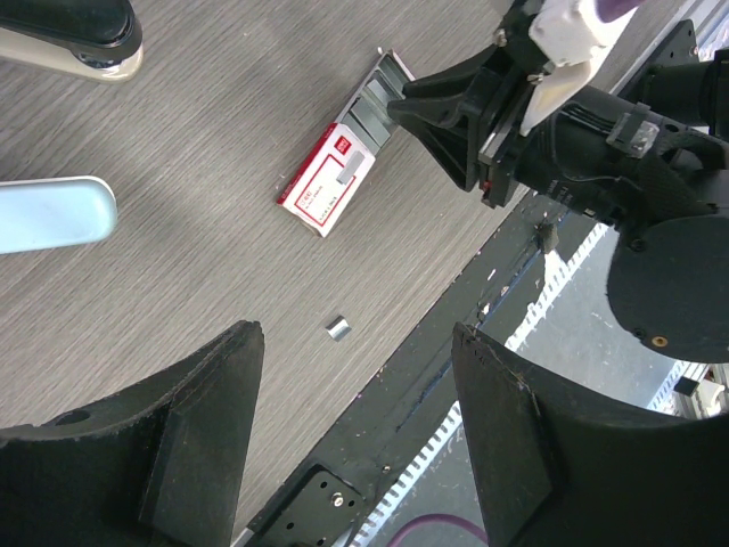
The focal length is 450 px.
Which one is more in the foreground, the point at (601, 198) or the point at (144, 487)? The point at (144, 487).
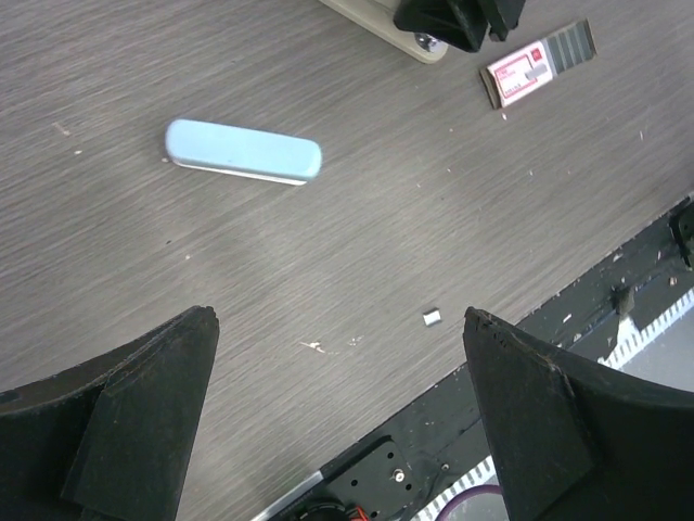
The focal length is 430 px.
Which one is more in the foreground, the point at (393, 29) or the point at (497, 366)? The point at (497, 366).
